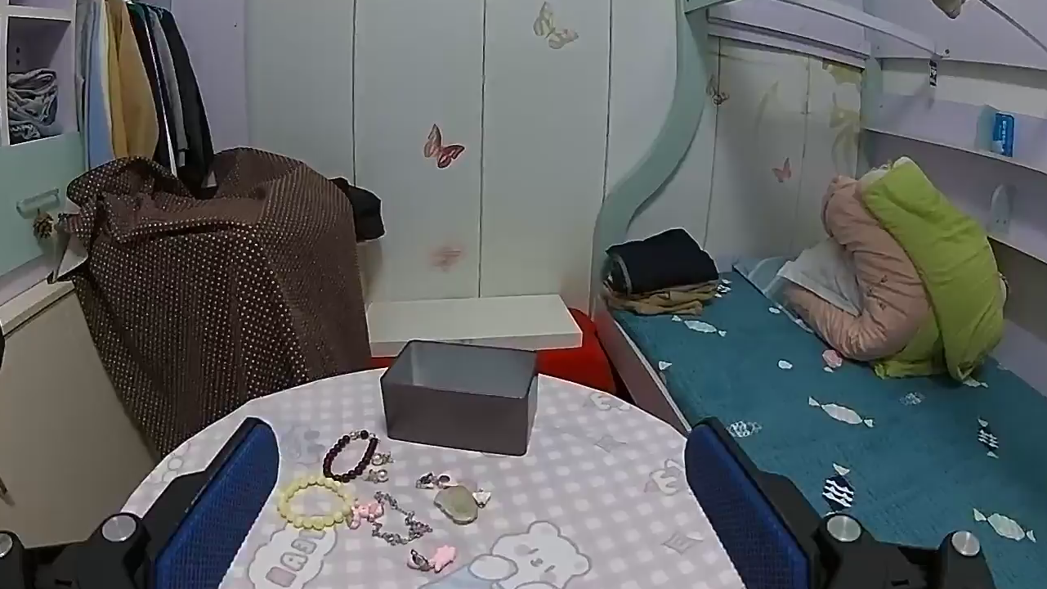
The grey box width?
Answer: It measures about 14.7 centimeters.
What is the Euclidean distance between the grey box at 457,396 and the brown dotted cloth at 217,303?
Answer: Looks like 59.4 centimeters.
What depth would a depth sensor at the camera report for the grey box?
Answer: 45.4 centimeters from the camera.
